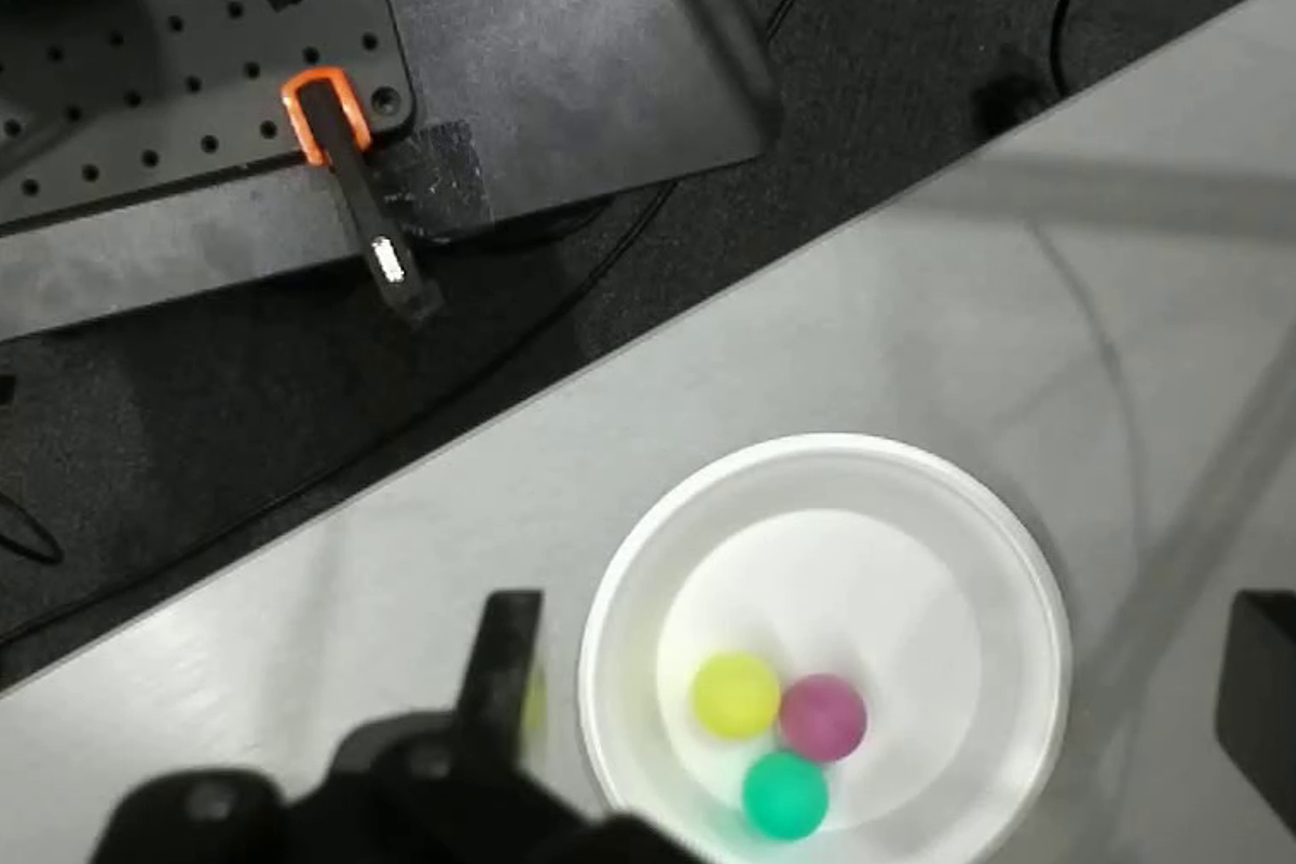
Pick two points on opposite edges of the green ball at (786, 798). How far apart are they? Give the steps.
Real size ~ 3.7 cm
Edge pixels: (745, 777), (821, 816)
Apparent size = sqrt((821 - 745)**2 + (816 - 777)**2) = 85 px
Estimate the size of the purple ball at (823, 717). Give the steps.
Real size ~ 3.9 cm
Edge pixels: (823, 674), (823, 762)
Apparent size = 762 - 674 = 88 px
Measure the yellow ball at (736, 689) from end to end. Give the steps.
Real size ~ 3.8 cm
Edge pixels: (736, 652), (736, 739)
Apparent size = 739 - 652 = 87 px
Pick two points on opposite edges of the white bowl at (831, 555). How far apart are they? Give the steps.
Real size ~ 22.3 cm
Edge pixels: (627, 538), (1036, 791)
Apparent size = sqrt((1036 - 627)**2 + (791 - 538)**2) = 481 px
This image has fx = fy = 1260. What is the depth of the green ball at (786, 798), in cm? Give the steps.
Distance from the camera = focal length * real size / apparent size = 1260 * 3.7 / 85 = 54.8 cm
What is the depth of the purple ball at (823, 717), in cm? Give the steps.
Distance from the camera = focal length * real size / apparent size = 1260 * 3.9 / 88 = 55.8 cm
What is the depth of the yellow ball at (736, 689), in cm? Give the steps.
Distance from the camera = focal length * real size / apparent size = 1260 * 3.8 / 87 = 55.0 cm
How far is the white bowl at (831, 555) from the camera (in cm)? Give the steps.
Distance from the camera = focal length * real size / apparent size = 1260 * 22.3 / 481 = 58.4 cm
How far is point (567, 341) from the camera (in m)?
1.342
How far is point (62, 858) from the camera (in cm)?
57.1
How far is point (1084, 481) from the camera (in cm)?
59.2
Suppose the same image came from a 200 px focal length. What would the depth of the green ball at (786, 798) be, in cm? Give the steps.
Distance from the camera = focal length * real size / apparent size = 200 * 3.7 / 85 = 8.7 cm
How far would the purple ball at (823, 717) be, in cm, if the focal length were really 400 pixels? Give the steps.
Distance from the camera = focal length * real size / apparent size = 400 * 3.9 / 88 = 17.7 cm
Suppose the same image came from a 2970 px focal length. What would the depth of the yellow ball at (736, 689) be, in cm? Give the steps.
Distance from the camera = focal length * real size / apparent size = 2970 * 3.8 / 87 = 129.7 cm
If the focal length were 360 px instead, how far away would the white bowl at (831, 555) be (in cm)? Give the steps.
Distance from the camera = focal length * real size / apparent size = 360 * 22.3 / 481 = 16.7 cm
